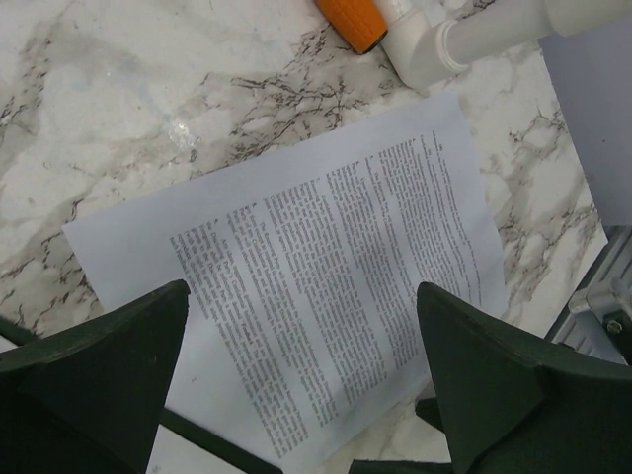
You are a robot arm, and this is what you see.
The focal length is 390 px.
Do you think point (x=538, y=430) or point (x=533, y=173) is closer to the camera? Looks like point (x=538, y=430).
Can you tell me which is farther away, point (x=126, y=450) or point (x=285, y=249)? Point (x=285, y=249), it's more distant.
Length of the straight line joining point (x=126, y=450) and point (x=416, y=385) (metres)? Estimated: 0.255m.
